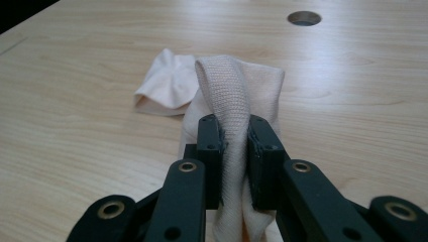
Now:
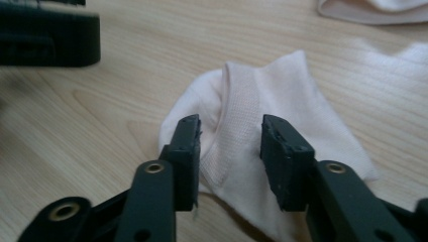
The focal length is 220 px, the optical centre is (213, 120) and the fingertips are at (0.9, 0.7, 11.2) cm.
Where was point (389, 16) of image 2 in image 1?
[174, 110]
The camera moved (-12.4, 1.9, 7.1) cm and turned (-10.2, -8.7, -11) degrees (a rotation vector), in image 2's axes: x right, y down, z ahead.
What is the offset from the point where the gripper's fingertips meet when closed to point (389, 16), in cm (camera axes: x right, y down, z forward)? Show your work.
Same point in image 1: (174, 110)
Lens distortion: small
Without the rotation = (174, 110) rotated by (10.2, 8.7, 11) degrees = (214, 66)
Parallax in x = 214 − 389 = -175 px
Pixels from centre = 214 − 213 = 1 px
Depth = (focal length × move right − pixels from centre × move ahead) / parallax = (220 × (-12.4) − 1 × 7.1) / (-175) = (-2728 − 7.1) / (-175) = -2735.1 / (-175) = 15.6 cm
Right of the camera = (x − centre x) × depth / focal length = (389 − 213) × 15.6 / 220 = 12.5 cm
Down from the camera = (y − centre y) × depth / focal length = (16 − 120) × 15.6 / 220 = -7.4 cm
From the fingertips = (right, down, depth) − fingertips = (12.5, -7.4, 15.6) − (0.9, 0.7, 11.2) = (11.6, -8.1, 4.4) cm
Between the fingers? no
